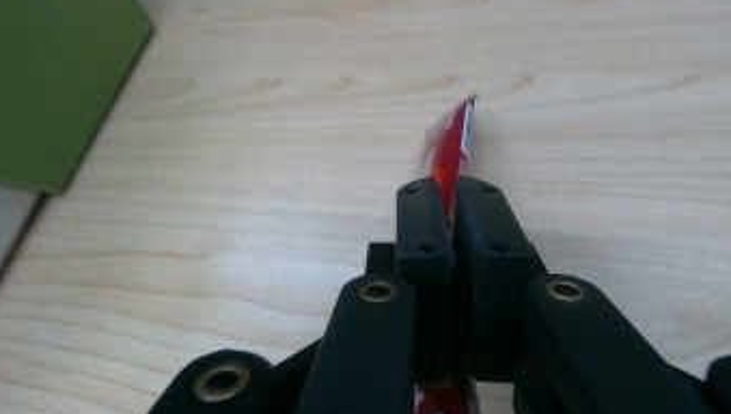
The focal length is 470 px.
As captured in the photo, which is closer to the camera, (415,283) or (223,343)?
(415,283)

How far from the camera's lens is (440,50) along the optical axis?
0.22 m

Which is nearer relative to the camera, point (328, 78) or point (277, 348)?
point (277, 348)

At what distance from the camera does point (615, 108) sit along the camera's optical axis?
0.588 feet

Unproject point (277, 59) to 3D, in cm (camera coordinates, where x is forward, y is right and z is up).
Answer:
(24.2, -4.5, 7.6)

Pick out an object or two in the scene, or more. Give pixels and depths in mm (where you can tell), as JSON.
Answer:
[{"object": "red packet", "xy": [453, 152]}, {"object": "green cardboard lid", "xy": [18, 59], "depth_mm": 199}]

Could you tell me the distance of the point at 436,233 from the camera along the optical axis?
8.4 cm

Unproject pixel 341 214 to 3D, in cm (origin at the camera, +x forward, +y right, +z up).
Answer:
(18.1, -0.9, -0.3)

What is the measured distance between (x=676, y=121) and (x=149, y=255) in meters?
0.21

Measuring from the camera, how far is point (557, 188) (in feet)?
0.55

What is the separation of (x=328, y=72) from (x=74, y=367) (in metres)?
0.16

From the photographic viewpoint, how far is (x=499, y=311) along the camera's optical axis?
0.253ft

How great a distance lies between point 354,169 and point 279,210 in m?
0.03

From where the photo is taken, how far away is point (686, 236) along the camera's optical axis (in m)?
0.15

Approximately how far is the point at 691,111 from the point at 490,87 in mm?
78

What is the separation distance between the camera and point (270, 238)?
0.599 feet

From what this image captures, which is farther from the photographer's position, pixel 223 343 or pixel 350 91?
pixel 350 91

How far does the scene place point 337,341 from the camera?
0.207 feet
